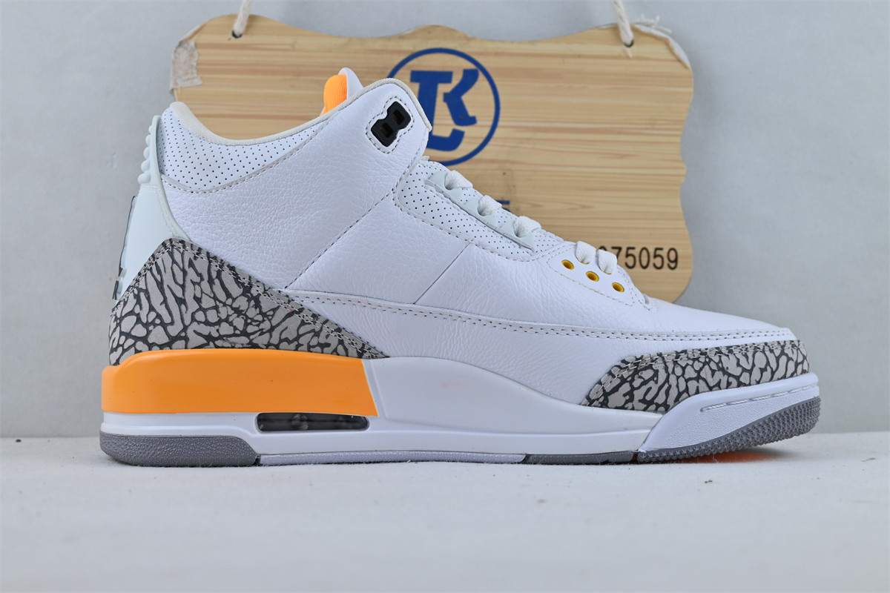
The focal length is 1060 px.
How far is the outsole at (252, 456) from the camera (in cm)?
44.7
